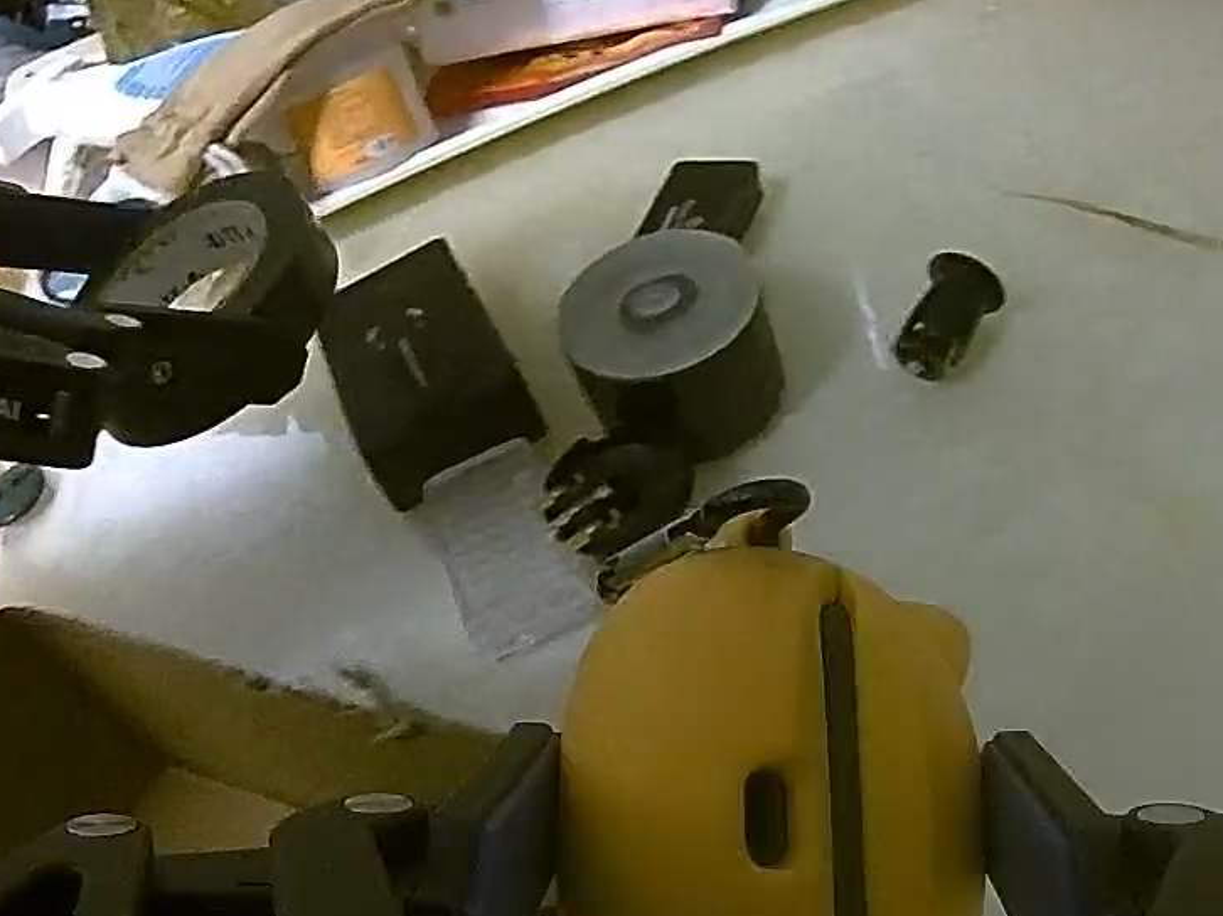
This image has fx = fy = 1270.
At a 8 cm opening, is the small black box located at (423, 372) narrow enough for the gripper fingers?
Answer:
Yes.
Across the image, toward the grey tape roll, which way does the small black box located at (423, 372) need to go? Left or right?
Answer:
Right.
From the black cylinder plug located at (945, 317), in which camera directions and by how much does the small black box located at (423, 372) lie? Left/right, up/down, forward/back please.
Answer:
Left by 15.0 cm, down by 1.5 cm, forward by 0.4 cm.
Would a person carrying the black cylinder plug over to the brown cardboard box located at (120, 734) have to move it toward the right or the left side of the photo?
Answer:
Left.
Toward the brown cardboard box located at (120, 734), does the black cylinder plug need to move up or down in the image?
Answer:
Down.
